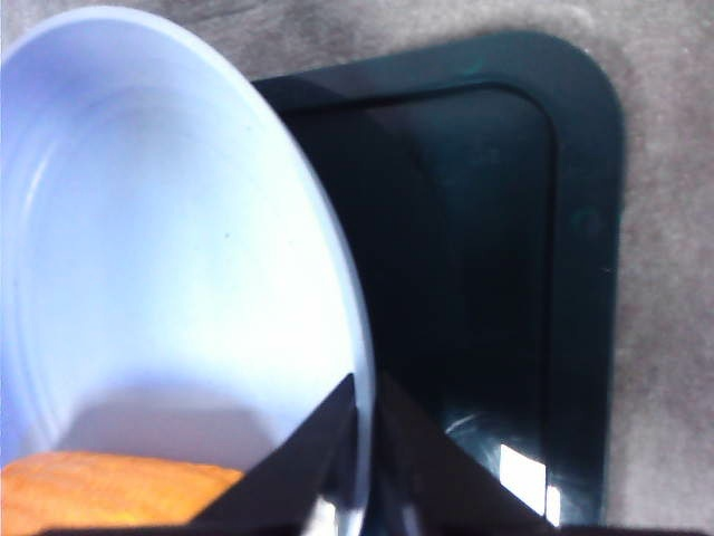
Need to know the nearer one: pixel column 115, row 334 or pixel column 424, row 455. Reply in plain English.
Pixel column 424, row 455.

How far from pixel column 692, row 115 is pixel column 51, row 434? In centimetres, please. Reply in plain English.
They're about 23.6 cm apart.

What's the distance to pixel column 692, row 115 from the camera position? In centimetres, please. Reply in plain English.
Maybe 10.0 cm.

Say the depth of pixel column 25, row 29. In centimetres, please. Reply in plain English.
Roughly 21.9 cm.

